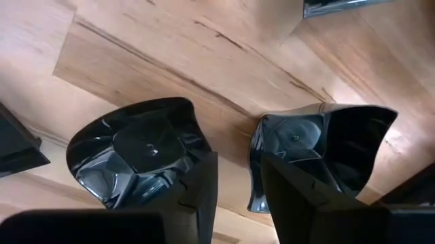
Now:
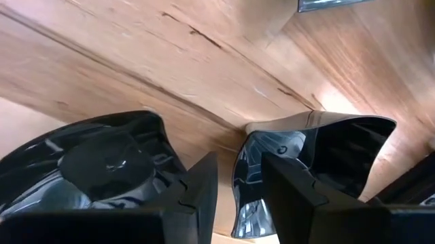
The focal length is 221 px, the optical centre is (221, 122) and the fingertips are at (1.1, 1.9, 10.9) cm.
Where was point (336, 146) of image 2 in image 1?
[345, 135]
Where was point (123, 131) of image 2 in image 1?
[161, 115]
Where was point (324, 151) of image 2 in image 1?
[335, 141]
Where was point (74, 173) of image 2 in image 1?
[122, 148]
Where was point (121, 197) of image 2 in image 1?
[160, 170]
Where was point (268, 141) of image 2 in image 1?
[281, 130]
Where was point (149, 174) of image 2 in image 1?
[180, 153]
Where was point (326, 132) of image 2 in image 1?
[334, 121]
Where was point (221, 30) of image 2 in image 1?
[241, 34]
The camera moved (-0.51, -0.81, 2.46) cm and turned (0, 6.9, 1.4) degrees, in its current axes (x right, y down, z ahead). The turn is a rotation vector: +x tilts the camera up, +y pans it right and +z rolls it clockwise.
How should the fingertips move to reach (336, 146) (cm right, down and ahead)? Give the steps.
Match in image 1: (345, 135)
Lens distortion: small
Corrected for the turn = (345, 135) rotated by (0, -6.9, -1.4) degrees = (312, 132)
Parallax in x = 312 − 336 = -24 px
Pixels from centre = 312 − 221 = 91 px
Depth = (focal length × move right − pixels from centre × move ahead) / parallax = (221 × (-0.51) − 91 × 2.46) / (-24) = (-112.71 − 223.86) / (-24) = -336.57 / (-24) = 14.0 cm
Right of the camera = (x − centre x) × depth / focal length = (336 − 221) × 14.0 / 221 = 7.3 cm
Down from the camera = (y − centre y) × depth / focal length = (146 − 122) × 14.0 / 221 = 1.5 cm
From the fingertips = (right, down, depth) − fingertips = (7.3, 1.5, 14.0) − (1.1, 1.9, 10.9) = (6.2, -0.4, 3.1) cm
Would the fingertips close on that exact spot? no
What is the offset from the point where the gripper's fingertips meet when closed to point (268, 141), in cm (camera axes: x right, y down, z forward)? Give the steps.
Match in image 1: (281, 130)
Lens distortion: small
Corrected for the turn = (281, 130) rotated by (0, -6.9, -1.4) degrees = (253, 129)
Parallax in x = 253 − 268 = -15 px
Pixels from centre = 253 − 221 = 32 px
Depth = (focal length × move right − pixels from centre × move ahead) / parallax = (221 × (-0.51) − 32 × 2.46) / (-15) = (-112.71 − 78.72) / (-15) = -191.43 / (-15) = 12.8 cm
Right of the camera = (x − centre x) × depth / focal length = (268 − 221) × 12.8 / 221 = 2.7 cm
Down from the camera = (y − centre y) × depth / focal length = (141 − 122) × 12.8 / 221 = 1.1 cm
From the fingertips = (right, down, depth) − fingertips = (2.7, 1.1, 12.8) − (1.1, 1.9, 10.9) = (1.6, -0.8, 1.9) cm
Would the fingertips close on that exact spot? no
